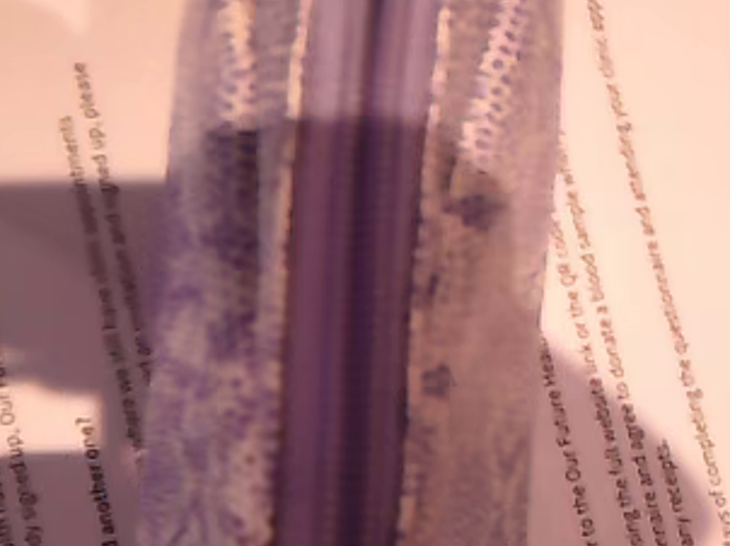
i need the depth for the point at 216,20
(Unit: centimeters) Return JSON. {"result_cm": 11.9}
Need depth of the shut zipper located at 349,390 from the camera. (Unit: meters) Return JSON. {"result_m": 0.104}
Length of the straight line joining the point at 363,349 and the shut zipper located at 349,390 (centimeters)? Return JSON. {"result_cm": 0.4}
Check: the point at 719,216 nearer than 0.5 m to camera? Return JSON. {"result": true}
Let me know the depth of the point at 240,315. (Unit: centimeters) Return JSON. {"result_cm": 10.8}
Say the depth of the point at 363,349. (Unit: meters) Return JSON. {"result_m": 0.106}
